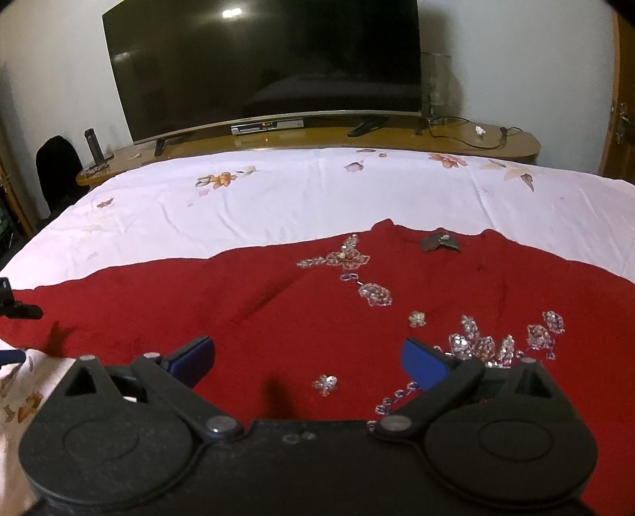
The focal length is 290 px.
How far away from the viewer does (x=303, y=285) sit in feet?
0.845

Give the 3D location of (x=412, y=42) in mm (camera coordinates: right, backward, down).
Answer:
(306, -647, -676)

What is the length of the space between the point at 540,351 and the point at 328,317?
177 millimetres

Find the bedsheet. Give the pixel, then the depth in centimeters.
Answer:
(318,191), 40.5 centimeters

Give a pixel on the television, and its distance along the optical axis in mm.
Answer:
[262, 68], 810 mm

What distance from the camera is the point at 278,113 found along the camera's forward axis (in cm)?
91.8

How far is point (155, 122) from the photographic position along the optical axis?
101.1cm

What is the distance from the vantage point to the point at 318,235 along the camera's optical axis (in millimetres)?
325

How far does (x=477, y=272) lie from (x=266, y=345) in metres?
0.198

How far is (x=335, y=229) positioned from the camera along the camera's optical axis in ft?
1.086

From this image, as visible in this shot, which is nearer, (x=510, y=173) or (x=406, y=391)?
(x=406, y=391)

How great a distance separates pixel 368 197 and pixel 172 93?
1.003 metres

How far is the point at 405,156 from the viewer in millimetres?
472

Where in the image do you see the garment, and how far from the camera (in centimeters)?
[278, 314], 23.6 centimeters

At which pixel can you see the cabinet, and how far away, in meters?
[397,139], 0.790 meters

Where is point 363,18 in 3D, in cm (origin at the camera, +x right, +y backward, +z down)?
(16.0, -63.0, -74.7)

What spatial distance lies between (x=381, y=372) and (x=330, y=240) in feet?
0.514

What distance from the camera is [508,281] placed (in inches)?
9.02

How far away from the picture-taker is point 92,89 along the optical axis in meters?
1.164

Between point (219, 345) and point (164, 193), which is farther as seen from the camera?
point (164, 193)

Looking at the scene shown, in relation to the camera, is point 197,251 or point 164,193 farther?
point 164,193
